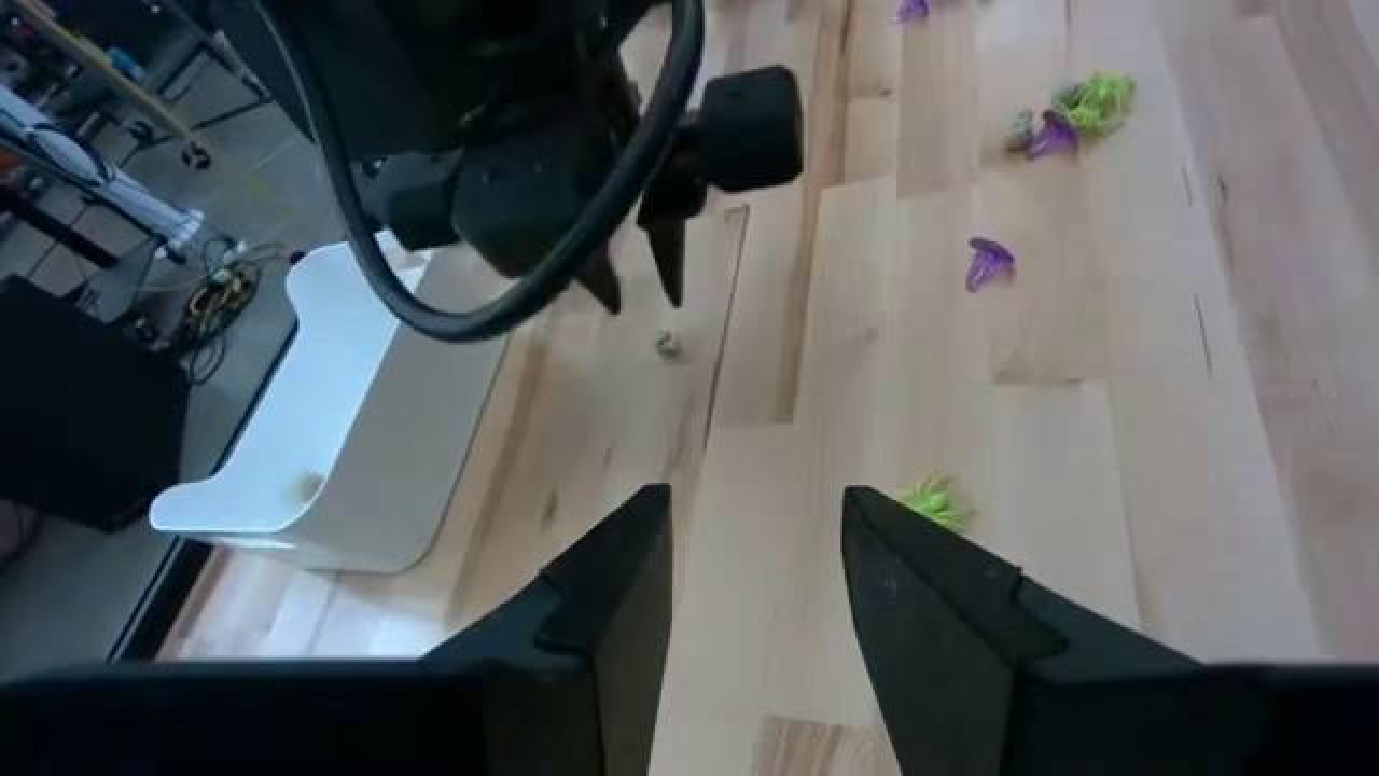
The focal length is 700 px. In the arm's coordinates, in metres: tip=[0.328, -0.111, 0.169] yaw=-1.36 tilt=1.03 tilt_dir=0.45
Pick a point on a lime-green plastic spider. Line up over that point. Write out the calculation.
Lime-green plastic spider: pixel (1093, 100)
Where the gripper would land: (912, 731)
Offset right in the image ≈ 0.141 m
Offset up in the image ≈ 0.275 m
Image right, in the arm's axes = (cos(yaw), sin(yaw)) = (cos(-1.36), sin(-1.36)) = (0.209, -0.978)
Image up, in the arm's axes = (-sin(yaw), cos(yaw)) = (0.978, 0.209)
Move = offset right × image right + offset up × image up = 0.141 × (0.209, -0.978) + 0.275 × (0.978, 0.209) = (0.298, -0.080) m
Target = tip + move = (0.328, -0.111) + (0.298, -0.080) = (0.626, -0.191) m
Distance to move = √(0.298² + (-0.080)²) = 0.309 m
Lined up to begin with (within 0.02 m)? 0.309 ≥ 0.02, so no
